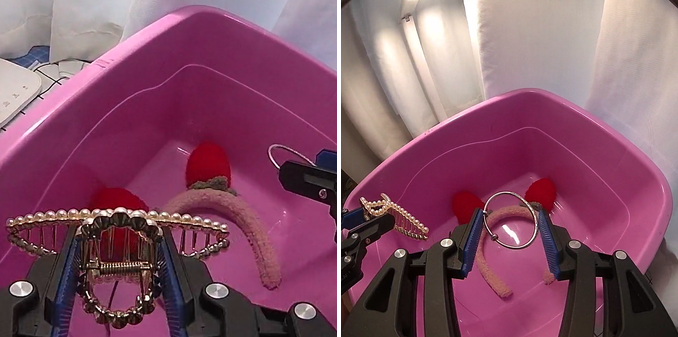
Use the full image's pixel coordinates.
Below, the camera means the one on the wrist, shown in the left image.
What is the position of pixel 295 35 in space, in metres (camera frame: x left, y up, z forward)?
(-0.138, 0.135, 0.271)

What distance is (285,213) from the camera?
37.3cm

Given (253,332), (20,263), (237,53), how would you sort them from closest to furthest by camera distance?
(253,332) < (20,263) < (237,53)

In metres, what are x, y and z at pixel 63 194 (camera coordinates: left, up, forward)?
(0.072, -0.019, 0.194)

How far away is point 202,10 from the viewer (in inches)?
10.22

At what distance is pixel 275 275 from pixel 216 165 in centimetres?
14.6

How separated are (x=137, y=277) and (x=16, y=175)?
0.077 m

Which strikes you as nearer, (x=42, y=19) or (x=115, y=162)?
(x=115, y=162)

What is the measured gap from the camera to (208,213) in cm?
34.4

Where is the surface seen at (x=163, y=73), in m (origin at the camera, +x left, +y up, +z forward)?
(0.003, 0.086, 0.263)

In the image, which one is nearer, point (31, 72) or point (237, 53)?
point (237, 53)

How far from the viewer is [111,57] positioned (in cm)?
18.0

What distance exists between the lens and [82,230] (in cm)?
10.8

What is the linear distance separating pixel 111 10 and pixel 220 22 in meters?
0.189

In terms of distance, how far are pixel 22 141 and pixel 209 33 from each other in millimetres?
226

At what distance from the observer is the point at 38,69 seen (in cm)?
41.9

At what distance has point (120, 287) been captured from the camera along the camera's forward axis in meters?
0.259

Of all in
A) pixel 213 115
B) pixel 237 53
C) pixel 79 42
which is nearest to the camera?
pixel 237 53

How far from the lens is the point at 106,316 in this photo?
4.05 inches

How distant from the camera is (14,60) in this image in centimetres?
42.0

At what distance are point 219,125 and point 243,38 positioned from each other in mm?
114

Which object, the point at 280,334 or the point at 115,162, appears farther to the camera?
the point at 115,162

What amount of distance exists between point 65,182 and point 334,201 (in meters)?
0.161
